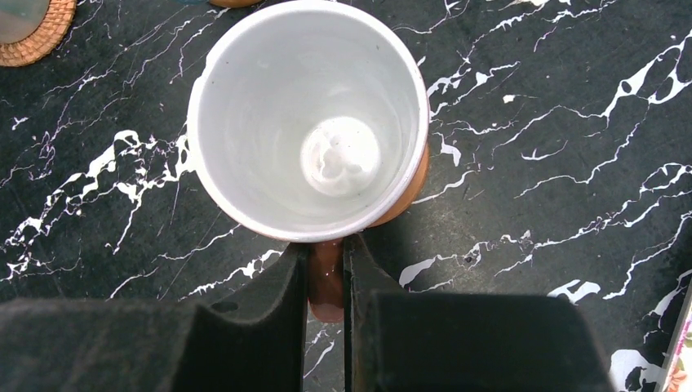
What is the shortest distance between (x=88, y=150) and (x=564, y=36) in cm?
33.7

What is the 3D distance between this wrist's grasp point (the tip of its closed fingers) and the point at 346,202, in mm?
18

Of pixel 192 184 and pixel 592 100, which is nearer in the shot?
pixel 592 100

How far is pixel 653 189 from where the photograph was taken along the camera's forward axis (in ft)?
0.660

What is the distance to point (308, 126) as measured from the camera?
0.514ft

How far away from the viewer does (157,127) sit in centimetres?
25.5

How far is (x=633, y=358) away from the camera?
0.198 meters

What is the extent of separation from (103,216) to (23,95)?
122 millimetres

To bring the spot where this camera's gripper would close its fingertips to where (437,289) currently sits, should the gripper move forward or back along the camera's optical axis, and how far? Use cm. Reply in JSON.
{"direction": "forward", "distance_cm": 6.9}

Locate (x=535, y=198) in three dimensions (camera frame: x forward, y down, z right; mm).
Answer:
(211, -1, 113)

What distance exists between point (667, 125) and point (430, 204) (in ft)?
0.464

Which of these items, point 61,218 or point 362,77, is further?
point 61,218

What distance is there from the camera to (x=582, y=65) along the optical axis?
21.1 centimetres

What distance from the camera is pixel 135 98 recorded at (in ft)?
0.851

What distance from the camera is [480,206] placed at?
8.51 inches

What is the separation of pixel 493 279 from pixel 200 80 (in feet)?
0.620

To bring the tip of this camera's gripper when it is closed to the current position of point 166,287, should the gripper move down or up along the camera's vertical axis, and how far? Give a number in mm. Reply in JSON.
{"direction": "down", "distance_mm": 44}

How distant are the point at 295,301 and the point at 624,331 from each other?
0.210 m

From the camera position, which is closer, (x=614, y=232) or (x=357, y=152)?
(x=357, y=152)

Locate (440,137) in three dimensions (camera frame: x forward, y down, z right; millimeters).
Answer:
(222, -39, 59)

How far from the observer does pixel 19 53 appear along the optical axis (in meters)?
0.271

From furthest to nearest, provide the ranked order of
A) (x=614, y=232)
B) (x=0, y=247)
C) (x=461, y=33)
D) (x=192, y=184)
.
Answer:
(x=0, y=247), (x=192, y=184), (x=461, y=33), (x=614, y=232)

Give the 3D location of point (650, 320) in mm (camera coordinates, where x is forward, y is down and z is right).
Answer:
(198, 68, 172)

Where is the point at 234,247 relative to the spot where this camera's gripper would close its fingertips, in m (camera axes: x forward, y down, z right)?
(0.091, 0.015, -0.068)

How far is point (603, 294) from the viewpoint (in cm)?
20.3

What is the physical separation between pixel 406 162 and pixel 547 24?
0.574 feet

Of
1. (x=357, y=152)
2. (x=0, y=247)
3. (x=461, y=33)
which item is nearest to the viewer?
(x=357, y=152)
